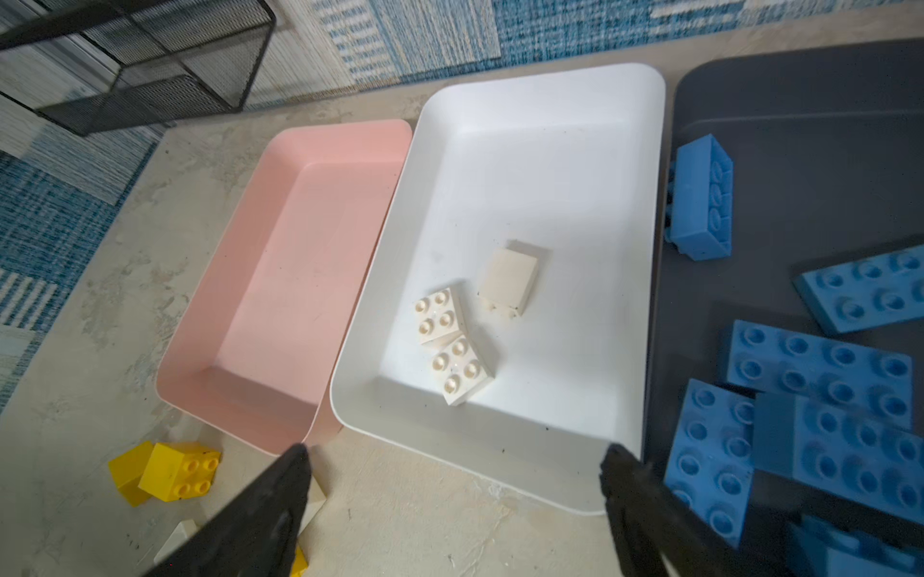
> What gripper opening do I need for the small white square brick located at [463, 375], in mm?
31 millimeters
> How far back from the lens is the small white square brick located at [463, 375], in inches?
8.3 inches
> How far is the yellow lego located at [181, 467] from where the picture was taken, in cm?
25.3 centimeters
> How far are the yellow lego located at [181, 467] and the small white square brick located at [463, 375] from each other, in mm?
236 millimeters
